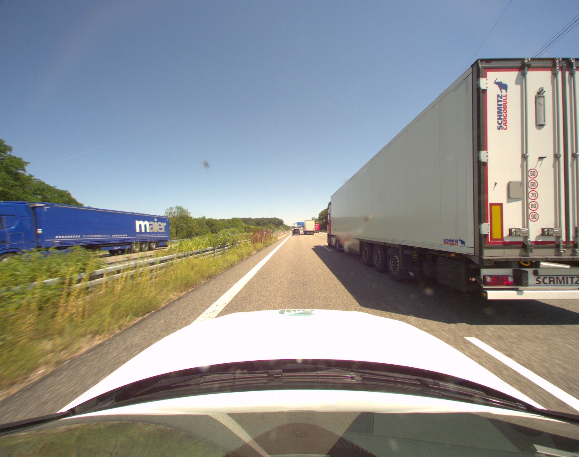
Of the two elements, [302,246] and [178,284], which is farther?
[302,246]

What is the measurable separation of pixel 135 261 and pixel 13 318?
8.80 ft

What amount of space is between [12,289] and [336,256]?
10913 mm

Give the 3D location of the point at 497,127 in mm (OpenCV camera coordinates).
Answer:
(2745, -1322, 2918)

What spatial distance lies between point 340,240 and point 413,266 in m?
8.21

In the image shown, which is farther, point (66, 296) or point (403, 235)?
point (403, 235)

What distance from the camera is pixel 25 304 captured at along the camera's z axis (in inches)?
123

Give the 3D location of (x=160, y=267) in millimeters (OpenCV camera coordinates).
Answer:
(-4047, 1201, 6601)

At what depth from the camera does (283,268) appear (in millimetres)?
8419

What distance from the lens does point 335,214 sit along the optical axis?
49.4 ft

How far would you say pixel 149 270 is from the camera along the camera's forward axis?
565 centimetres

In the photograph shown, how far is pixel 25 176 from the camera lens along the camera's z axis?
4754 cm

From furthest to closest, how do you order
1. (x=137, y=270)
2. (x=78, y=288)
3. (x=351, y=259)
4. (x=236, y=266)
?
(x=351, y=259) → (x=236, y=266) → (x=137, y=270) → (x=78, y=288)

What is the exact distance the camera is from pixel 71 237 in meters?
15.4

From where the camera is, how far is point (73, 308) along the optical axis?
11.3 feet

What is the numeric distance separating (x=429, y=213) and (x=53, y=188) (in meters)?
89.5

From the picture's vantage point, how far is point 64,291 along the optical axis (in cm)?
357

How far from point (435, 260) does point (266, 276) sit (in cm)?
455

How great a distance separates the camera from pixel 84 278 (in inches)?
143

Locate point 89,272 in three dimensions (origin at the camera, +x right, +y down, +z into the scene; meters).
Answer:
(-3.71, 0.81, 3.94)

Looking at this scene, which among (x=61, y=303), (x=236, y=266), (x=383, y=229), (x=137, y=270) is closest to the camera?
(x=61, y=303)

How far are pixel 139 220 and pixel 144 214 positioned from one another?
3.24 feet

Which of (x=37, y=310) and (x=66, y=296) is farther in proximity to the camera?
(x=66, y=296)
